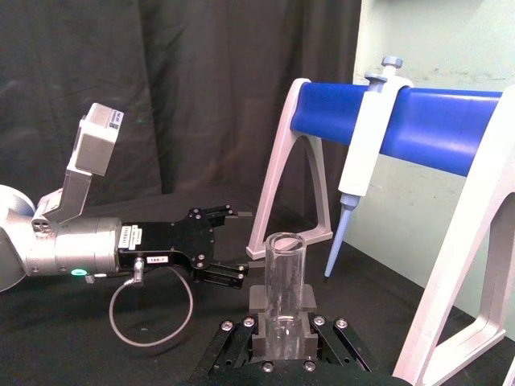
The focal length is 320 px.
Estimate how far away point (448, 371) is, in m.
0.312
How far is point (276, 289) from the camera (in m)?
0.139
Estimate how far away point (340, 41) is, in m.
0.751
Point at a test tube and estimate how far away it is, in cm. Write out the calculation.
Pixel: (285, 263)
Opposite edges: (265, 295), (302, 295)
Size in pixels = 302 - 265 = 37 px
Real size: about 1.6 cm
Distance from the camera = focal length * real size / size in pixels = 320 * 1.6 / 37 = 13.8 cm
